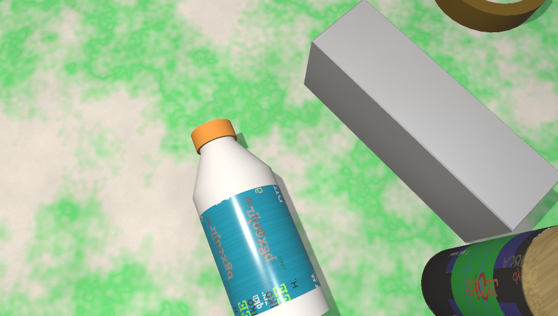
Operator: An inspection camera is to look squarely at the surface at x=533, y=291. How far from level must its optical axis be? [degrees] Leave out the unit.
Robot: 45
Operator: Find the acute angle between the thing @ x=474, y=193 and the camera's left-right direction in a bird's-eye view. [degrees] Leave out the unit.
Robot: 47
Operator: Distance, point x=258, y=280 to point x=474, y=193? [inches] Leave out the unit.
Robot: 5.5
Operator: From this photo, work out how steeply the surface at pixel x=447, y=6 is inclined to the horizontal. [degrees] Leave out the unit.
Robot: 90
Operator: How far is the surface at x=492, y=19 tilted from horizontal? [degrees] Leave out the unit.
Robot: 90
